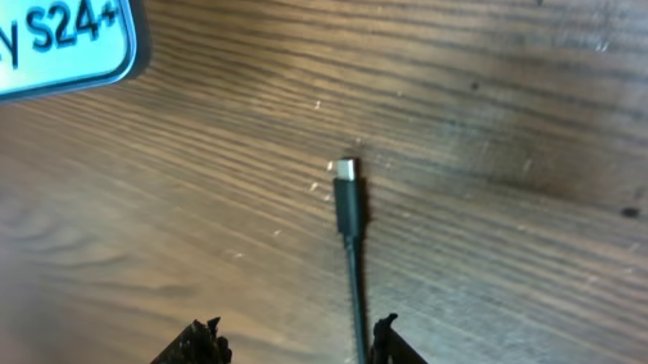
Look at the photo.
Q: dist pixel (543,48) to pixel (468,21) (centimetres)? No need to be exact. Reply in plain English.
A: ~2 centimeters
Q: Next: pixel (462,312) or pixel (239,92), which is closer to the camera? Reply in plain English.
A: The closer one is pixel (462,312).
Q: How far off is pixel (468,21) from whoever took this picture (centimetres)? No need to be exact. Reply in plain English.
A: It's 13 centimeters away.
